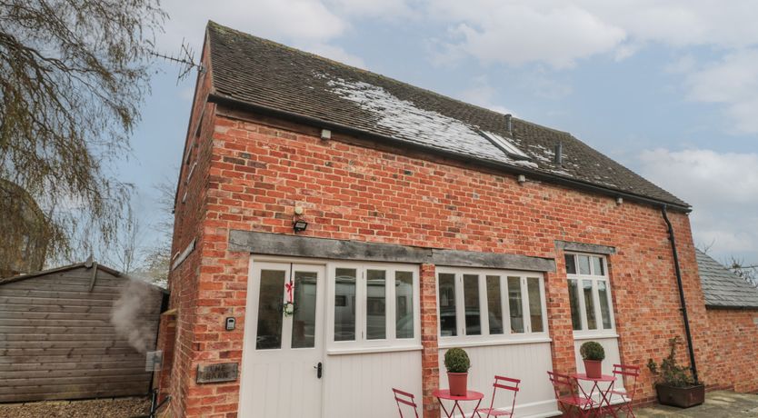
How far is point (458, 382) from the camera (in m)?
4.887
